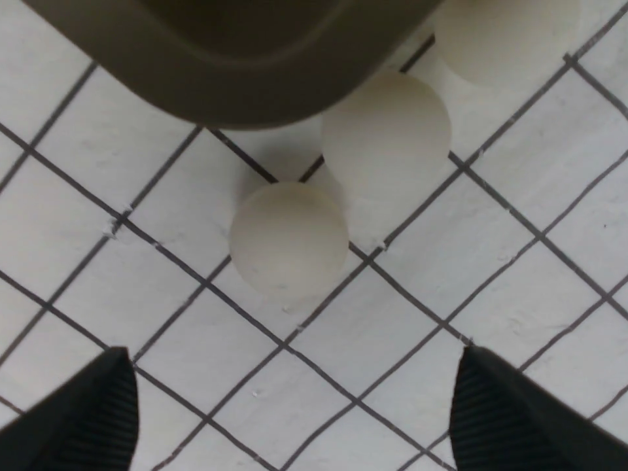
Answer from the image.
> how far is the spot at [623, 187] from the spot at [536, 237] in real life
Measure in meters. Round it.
0.03
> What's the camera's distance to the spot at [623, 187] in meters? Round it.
0.22
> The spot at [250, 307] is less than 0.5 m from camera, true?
Yes.
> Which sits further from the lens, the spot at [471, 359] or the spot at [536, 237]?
spot at [536, 237]
